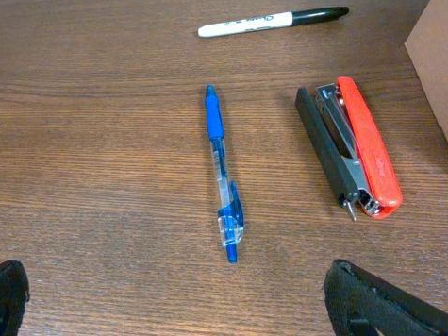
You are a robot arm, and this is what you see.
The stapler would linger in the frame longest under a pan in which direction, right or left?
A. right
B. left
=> A.
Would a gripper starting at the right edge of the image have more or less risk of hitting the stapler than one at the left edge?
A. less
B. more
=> B.
